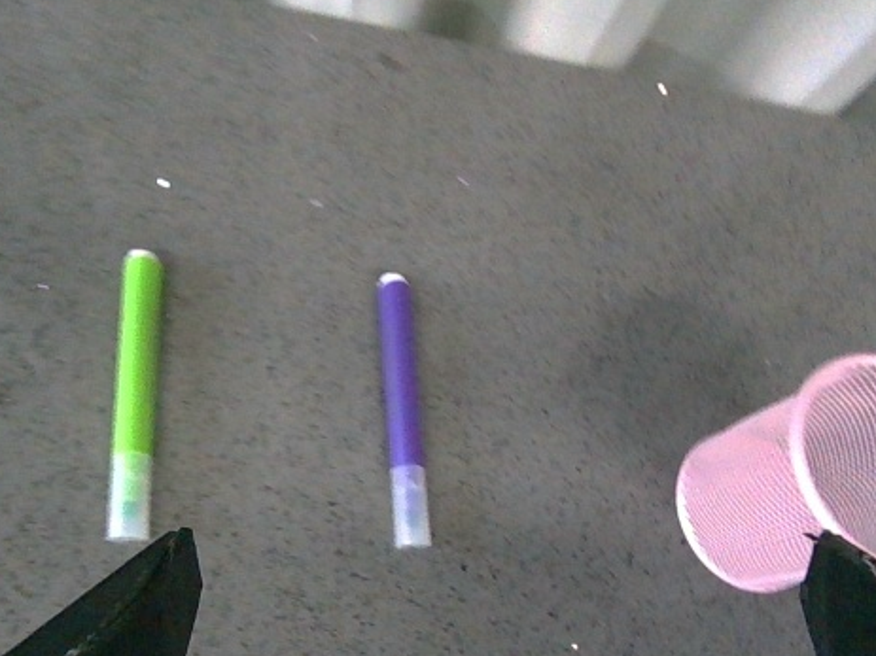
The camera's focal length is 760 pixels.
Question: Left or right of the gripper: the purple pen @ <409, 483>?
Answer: Left.

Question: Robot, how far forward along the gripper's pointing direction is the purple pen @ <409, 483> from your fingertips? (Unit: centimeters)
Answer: 20.1cm.

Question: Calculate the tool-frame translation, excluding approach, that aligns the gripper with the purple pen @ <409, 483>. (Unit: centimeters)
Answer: Left: 1.6cm and down: 13.2cm.

